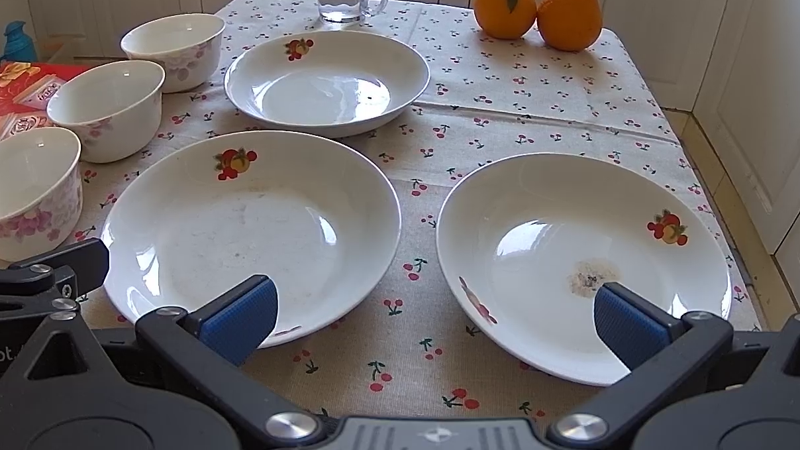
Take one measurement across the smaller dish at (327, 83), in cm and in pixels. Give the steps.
True span ≈ 18.0 cm
Opposite edges: (225, 88), (428, 79)
Span in pixels = √((428 − 225)² + (88 − 79)²) = 203 px
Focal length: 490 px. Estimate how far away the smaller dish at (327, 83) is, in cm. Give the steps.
Depth = focal length × true span / span in pixels = 490 × 18.0 / 203 = 43.4 cm
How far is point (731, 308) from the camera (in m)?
0.28
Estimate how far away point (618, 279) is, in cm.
29.1
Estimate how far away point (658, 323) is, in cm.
9.6
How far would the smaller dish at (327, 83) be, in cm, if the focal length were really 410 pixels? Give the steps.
Depth = focal length × true span / span in pixels = 410 × 18.0 / 203 = 36.4 cm
